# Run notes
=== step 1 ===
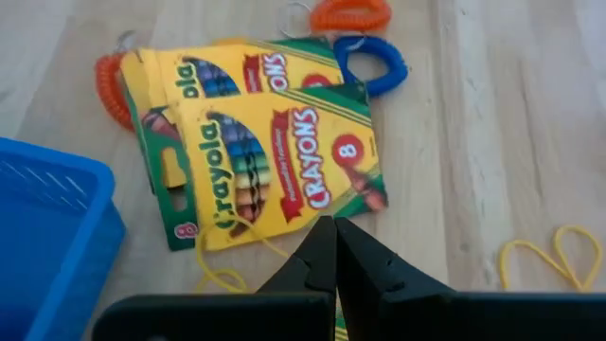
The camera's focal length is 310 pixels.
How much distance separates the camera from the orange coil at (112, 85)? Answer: ~16.0cm.
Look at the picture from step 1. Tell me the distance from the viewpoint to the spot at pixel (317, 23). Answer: ~20.0cm.
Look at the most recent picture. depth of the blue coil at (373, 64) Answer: ~20.6cm.
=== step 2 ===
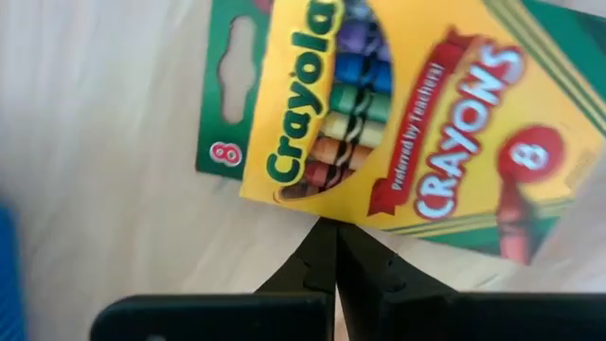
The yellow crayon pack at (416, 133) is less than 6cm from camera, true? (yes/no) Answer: No.
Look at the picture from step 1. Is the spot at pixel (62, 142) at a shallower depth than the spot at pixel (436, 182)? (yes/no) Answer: Yes.
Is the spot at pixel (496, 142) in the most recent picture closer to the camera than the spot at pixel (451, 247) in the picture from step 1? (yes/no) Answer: Yes.
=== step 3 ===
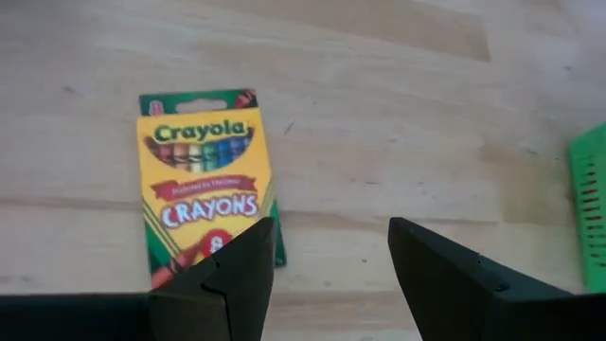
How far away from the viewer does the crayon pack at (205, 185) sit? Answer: ~18.0cm.
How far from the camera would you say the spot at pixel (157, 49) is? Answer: ~19.6cm.
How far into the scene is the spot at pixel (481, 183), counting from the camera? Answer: ~23.3cm.
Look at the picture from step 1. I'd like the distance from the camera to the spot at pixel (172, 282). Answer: ~14.4cm.
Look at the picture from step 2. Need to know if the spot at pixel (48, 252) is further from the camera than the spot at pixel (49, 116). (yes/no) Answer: Yes.
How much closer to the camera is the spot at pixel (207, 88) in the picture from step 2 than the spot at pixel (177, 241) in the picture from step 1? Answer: 5.5cm.
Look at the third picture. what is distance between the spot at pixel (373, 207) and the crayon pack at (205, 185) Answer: ~10.8cm.
